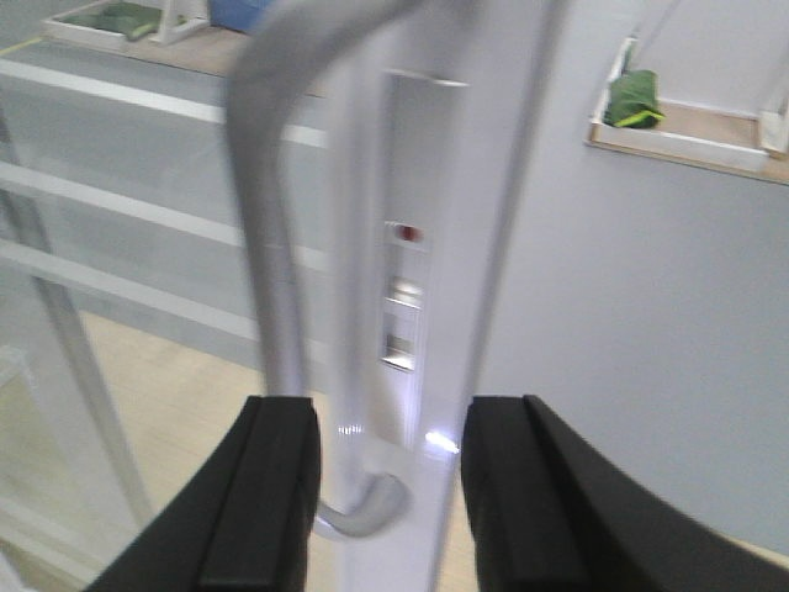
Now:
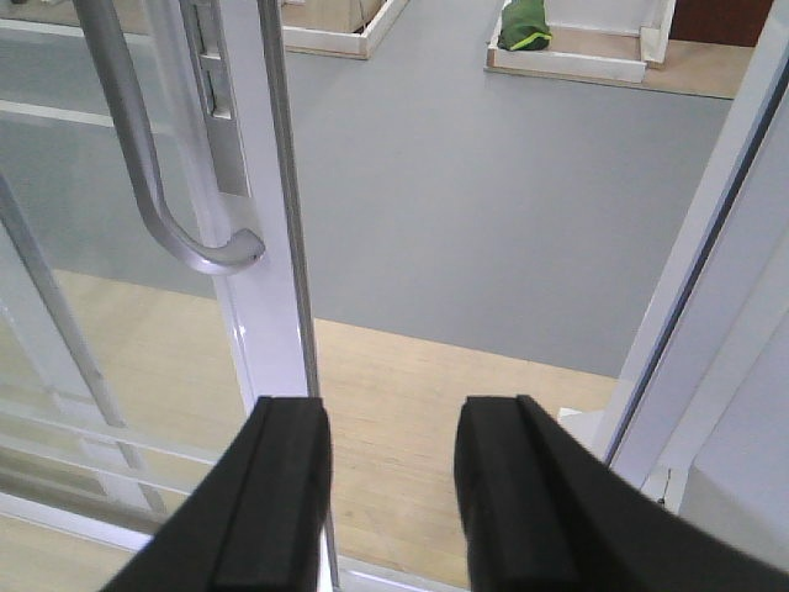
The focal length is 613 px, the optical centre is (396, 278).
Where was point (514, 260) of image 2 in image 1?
[611, 369]
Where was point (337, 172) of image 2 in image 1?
hidden
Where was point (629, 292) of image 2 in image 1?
[751, 427]
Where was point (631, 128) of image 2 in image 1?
[750, 224]
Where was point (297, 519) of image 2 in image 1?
on the gripper
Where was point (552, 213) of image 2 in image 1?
[657, 316]
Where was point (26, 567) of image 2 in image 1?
out of view
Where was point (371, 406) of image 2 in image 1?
hidden
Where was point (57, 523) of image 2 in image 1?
out of view
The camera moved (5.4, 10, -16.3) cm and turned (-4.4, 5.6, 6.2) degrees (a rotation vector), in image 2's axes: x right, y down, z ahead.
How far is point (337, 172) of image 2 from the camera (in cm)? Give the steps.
Same point in image 1: hidden, so can't triangulate
Depth ≈ 197.2 cm
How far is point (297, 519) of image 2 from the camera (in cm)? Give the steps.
Same point in image 1: it moves with the camera, so can't triangulate
Depth ≈ 8.3 cm
